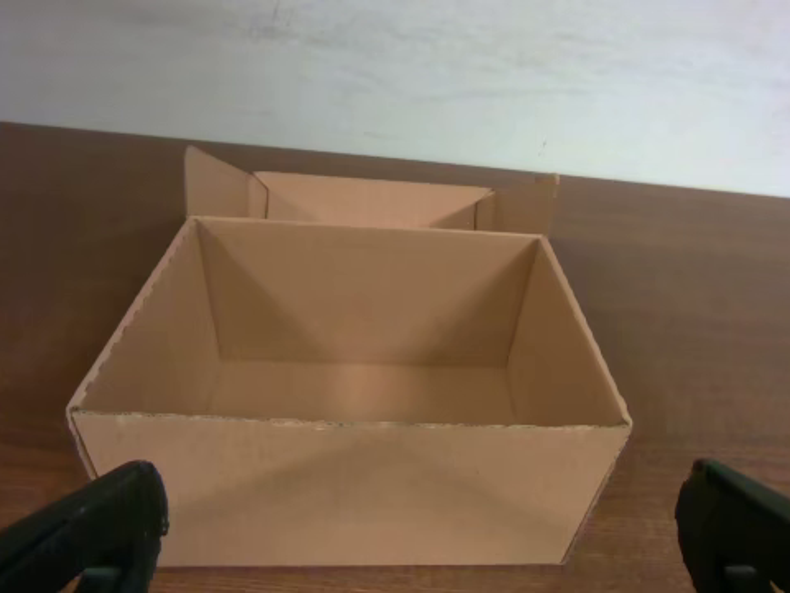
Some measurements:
How much lateral travel brings the tool tip in line with the box @ <351, 379>, in centimeters? Just the number. Positive means right. -> -4.9
Along the tool's pointing axis, how far past the tip is the box @ <351, 379>, in centimeters? Just the number. -> 20.4
